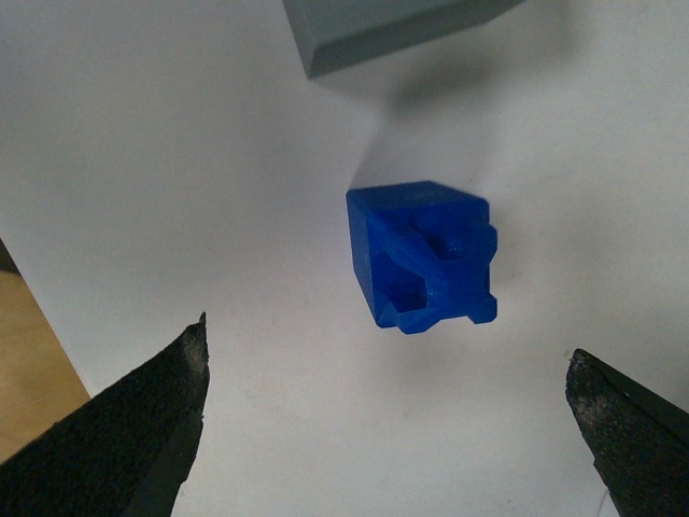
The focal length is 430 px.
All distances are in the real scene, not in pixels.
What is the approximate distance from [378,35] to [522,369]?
213 mm

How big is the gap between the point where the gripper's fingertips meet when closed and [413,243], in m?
0.05

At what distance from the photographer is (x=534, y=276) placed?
0.810 ft

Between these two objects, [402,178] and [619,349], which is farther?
[619,349]

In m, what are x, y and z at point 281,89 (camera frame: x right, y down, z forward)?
(-0.030, -0.081, 0.199)

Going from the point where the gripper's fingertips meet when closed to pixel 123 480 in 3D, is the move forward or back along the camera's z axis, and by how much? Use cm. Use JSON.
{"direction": "back", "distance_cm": 3.1}

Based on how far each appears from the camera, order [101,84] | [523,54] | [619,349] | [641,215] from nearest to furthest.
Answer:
[101,84] → [523,54] → [641,215] → [619,349]

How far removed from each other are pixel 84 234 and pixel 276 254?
91 millimetres

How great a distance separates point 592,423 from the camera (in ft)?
0.30

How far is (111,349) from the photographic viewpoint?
220 mm

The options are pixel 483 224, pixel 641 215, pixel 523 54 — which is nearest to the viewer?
pixel 483 224

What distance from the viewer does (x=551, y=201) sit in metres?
0.24

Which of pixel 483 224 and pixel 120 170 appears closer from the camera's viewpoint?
pixel 483 224

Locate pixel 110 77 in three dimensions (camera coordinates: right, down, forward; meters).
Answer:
(-0.103, -0.082, 0.187)

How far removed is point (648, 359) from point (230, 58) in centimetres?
30.5

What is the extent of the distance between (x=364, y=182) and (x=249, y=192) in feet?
0.19

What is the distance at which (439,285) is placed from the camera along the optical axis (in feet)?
0.45

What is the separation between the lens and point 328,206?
217mm

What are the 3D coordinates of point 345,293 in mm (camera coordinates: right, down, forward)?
(0, 16, 231)

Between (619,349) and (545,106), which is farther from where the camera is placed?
(619,349)

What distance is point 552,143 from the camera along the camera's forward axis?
22.7 centimetres

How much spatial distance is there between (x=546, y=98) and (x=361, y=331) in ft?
0.51

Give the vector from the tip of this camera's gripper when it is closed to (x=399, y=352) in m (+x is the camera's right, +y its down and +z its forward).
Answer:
(0.024, 0.029, 0.146)

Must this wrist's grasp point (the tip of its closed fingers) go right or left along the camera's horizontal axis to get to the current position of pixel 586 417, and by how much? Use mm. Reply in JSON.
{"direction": "right", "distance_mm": 46}

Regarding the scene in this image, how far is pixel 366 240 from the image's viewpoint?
0.528ft

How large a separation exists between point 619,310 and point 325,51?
0.24m

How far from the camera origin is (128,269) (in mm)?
210
